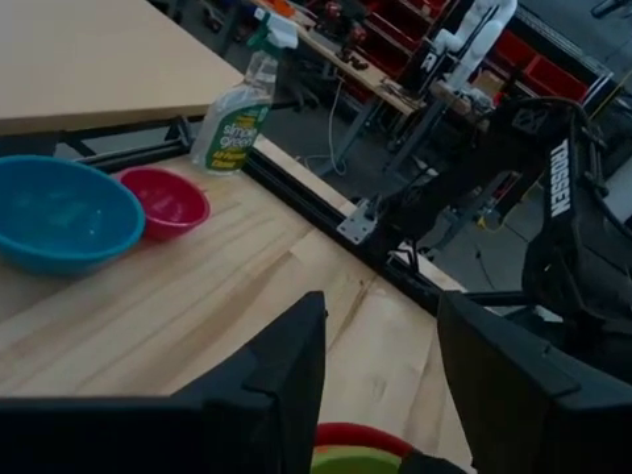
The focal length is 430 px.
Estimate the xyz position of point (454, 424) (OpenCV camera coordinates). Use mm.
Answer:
(198, 267, 587)

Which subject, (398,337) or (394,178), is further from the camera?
(394,178)

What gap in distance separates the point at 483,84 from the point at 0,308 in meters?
3.514

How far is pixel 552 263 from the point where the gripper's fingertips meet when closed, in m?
0.270

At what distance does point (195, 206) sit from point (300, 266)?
0.608 ft

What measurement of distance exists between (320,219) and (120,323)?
17.15 inches

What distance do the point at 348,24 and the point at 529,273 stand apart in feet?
10.944

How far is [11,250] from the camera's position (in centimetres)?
39.6

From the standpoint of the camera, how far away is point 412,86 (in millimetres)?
3262

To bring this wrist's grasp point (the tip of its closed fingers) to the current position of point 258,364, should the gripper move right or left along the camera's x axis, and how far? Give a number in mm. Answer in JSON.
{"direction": "left", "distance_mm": 28}

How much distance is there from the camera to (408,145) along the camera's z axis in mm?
3284

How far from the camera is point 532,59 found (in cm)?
442.3

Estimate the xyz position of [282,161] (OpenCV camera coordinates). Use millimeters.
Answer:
(-71, -165, 944)

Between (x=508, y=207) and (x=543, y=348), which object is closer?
(x=543, y=348)

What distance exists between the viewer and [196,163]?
2.456ft

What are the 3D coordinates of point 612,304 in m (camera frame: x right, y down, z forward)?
(0.226, 0.052, 0.304)

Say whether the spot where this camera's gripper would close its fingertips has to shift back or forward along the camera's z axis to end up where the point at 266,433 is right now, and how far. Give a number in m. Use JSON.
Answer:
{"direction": "back", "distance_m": 0.054}

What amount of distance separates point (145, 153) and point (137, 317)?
0.317 meters

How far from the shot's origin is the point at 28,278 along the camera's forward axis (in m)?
0.439

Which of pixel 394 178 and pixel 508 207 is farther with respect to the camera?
pixel 508 207

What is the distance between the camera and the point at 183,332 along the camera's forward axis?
48.1 centimetres

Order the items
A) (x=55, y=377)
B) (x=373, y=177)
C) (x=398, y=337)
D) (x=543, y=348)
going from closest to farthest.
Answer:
(x=543, y=348) < (x=55, y=377) < (x=398, y=337) < (x=373, y=177)

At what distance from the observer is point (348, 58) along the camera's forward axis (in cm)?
304.8

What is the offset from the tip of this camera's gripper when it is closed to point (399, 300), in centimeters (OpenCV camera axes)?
(13.4, 9.6, 65.9)

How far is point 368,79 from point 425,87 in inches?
15.89

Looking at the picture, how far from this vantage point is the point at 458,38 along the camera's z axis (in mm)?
2616

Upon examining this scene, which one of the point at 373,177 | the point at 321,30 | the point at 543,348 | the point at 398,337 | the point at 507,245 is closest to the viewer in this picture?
the point at 543,348
